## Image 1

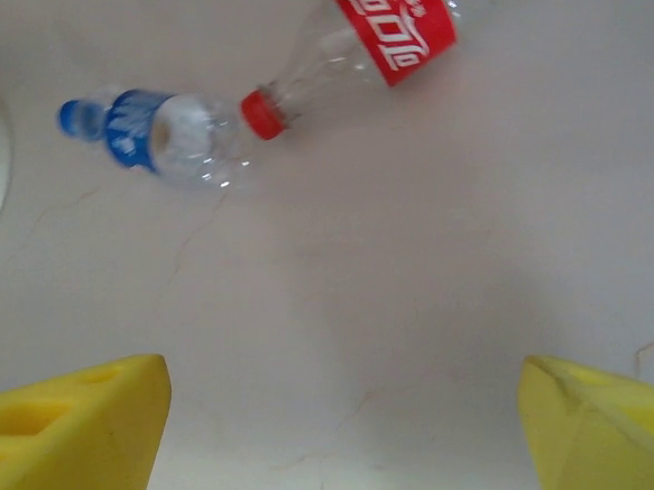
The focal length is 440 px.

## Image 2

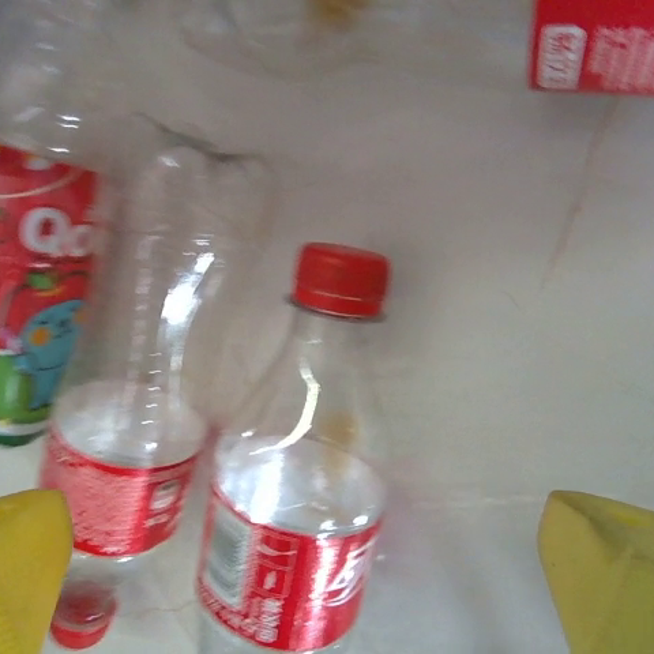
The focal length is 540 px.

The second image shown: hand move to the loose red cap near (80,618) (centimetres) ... 10 left, then 16 down, then 9 forward
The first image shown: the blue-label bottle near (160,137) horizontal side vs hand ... left
